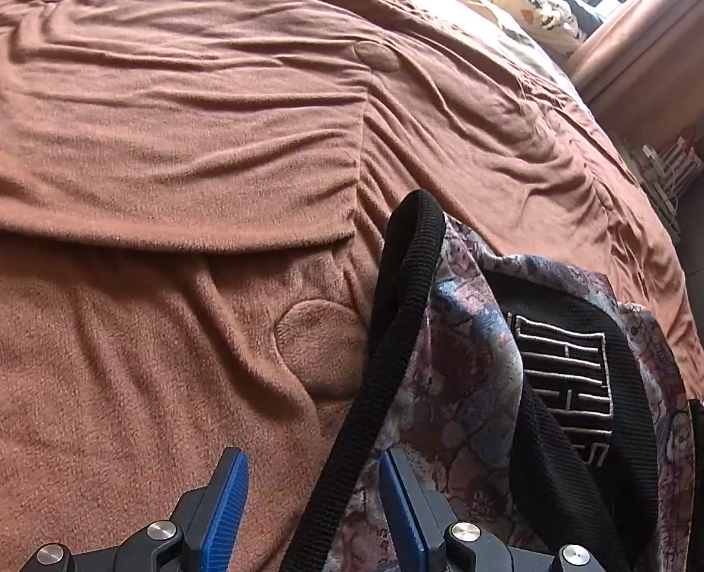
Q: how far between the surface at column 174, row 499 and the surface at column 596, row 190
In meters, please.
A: 0.629
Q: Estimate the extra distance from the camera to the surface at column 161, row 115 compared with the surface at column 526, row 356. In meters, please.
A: 0.035
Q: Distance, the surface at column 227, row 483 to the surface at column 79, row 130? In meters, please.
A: 0.228
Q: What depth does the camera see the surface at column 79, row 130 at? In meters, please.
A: 0.184
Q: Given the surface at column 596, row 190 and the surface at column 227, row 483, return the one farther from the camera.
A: surface at column 596, row 190
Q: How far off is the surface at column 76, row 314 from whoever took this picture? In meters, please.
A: 0.134
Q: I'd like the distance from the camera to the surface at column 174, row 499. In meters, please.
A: 0.117
